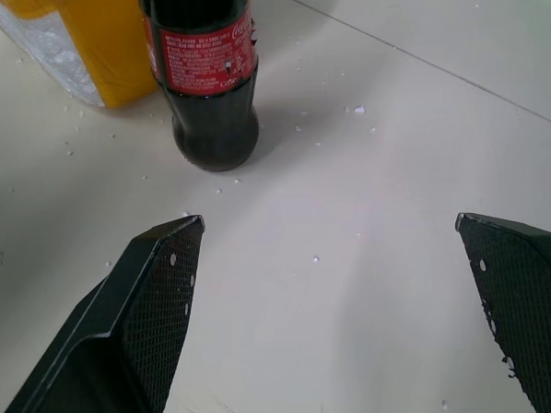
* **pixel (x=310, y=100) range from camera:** 11.2in
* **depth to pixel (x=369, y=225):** 9.4in
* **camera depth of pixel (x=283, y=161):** 10.2in
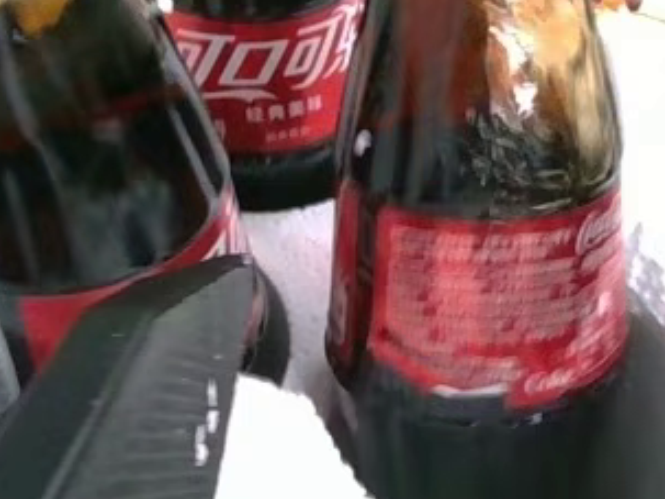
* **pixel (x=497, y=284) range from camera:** 4.8in
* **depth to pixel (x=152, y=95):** 5.3in
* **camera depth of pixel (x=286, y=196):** 8.5in
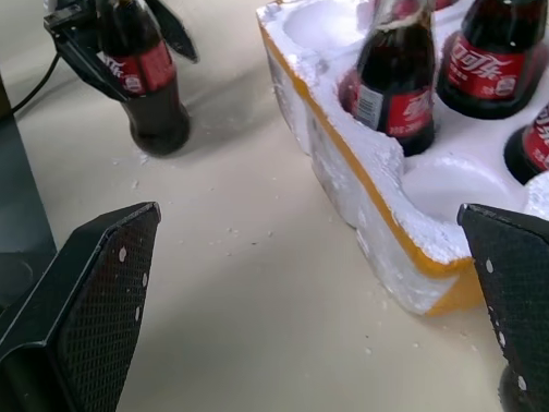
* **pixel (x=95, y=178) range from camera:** 15.1in
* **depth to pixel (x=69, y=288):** 2.4in
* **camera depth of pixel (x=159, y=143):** 14.8in
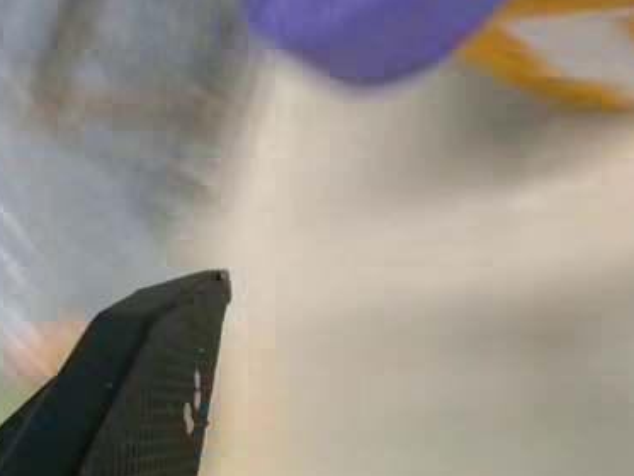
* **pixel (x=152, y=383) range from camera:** 2.9in
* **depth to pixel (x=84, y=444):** 2.4in
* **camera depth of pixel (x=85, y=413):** 2.5in
